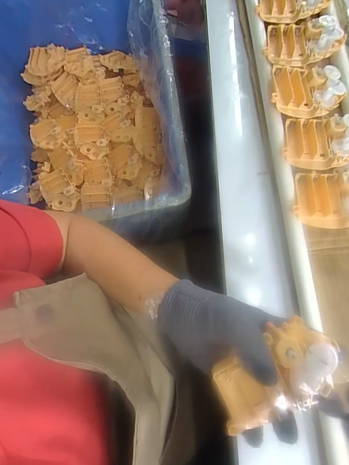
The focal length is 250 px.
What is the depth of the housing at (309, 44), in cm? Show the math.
Edge pixels: (264, 51), (345, 36)
True size ≈ 11.1 cm
Size in the image = √((345 - 264)² + (51 - 36)²) = 82 px
Depth = focal length × true size / size in the image = 250 × 11.1 / 82 = 33.8 cm
